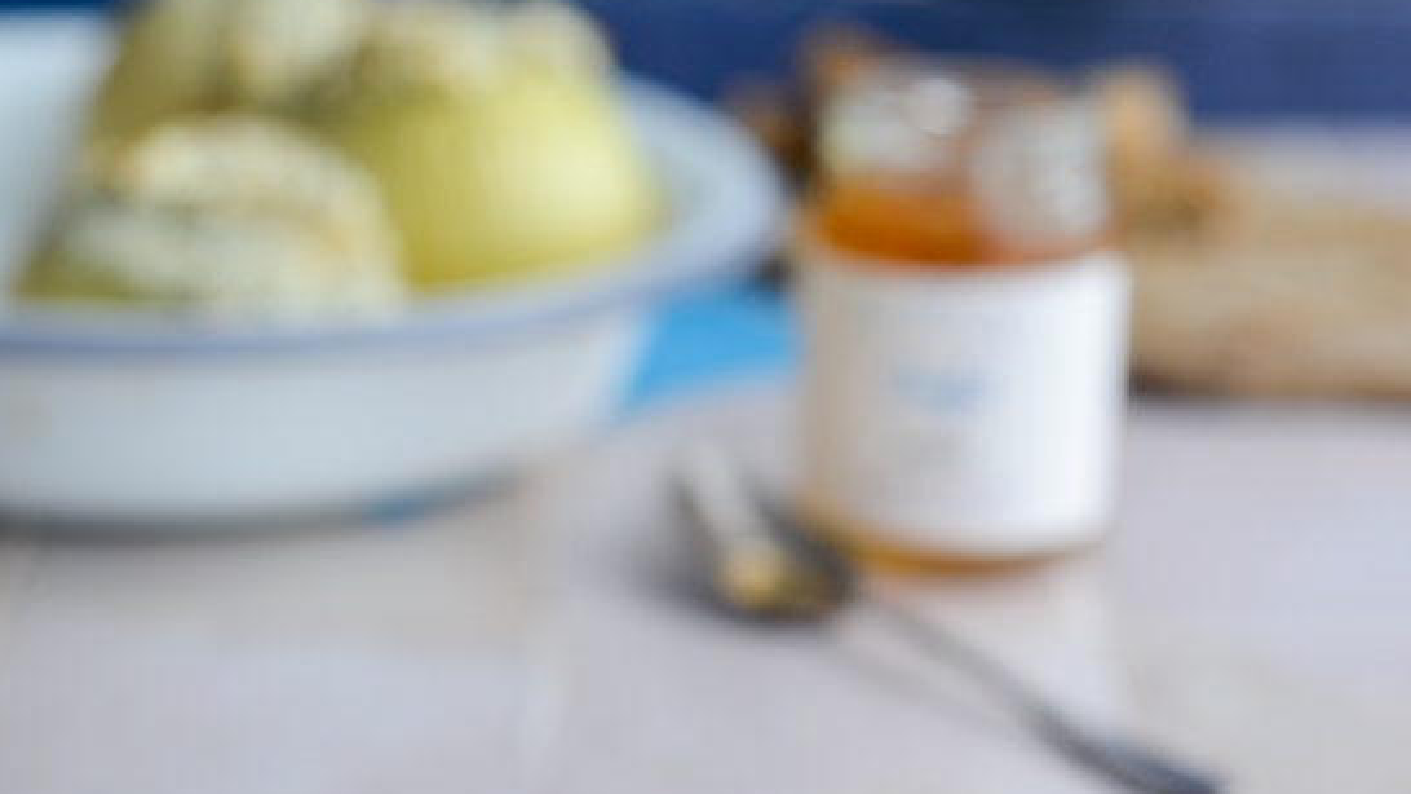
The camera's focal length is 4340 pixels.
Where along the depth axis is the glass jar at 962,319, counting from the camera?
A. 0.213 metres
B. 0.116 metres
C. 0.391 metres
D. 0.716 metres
D

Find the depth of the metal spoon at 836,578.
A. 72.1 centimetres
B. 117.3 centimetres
A

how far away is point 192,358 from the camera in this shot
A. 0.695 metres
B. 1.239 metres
A

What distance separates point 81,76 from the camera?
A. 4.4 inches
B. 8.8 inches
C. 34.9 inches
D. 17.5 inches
C

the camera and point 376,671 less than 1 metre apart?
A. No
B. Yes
B

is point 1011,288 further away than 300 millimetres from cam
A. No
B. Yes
B

